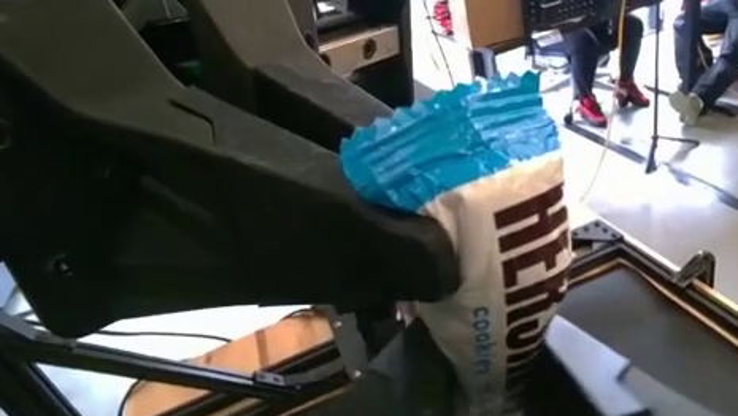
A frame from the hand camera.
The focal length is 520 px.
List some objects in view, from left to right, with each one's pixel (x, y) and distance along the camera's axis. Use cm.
red shoe: [589, 108]; 326.2 cm
red shoe: [627, 94]; 321.6 cm

